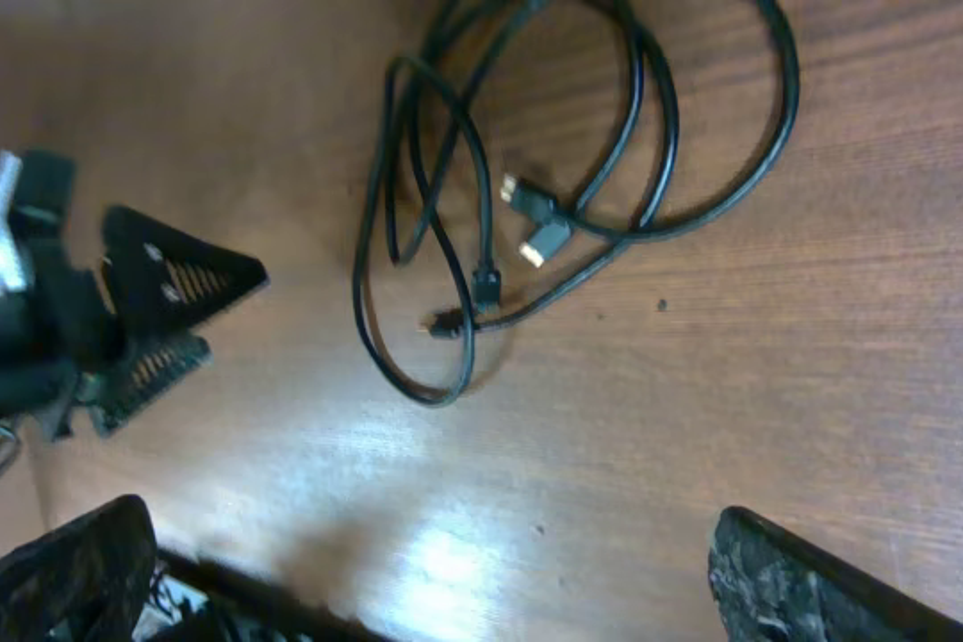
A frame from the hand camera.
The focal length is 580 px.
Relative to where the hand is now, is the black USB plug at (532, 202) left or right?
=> My answer: right.
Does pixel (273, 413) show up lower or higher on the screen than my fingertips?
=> In the photo, pixel (273, 413) appears higher than the fingertips.
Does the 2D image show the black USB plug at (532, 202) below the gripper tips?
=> No.
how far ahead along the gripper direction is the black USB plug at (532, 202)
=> Roughly 7.9 inches.
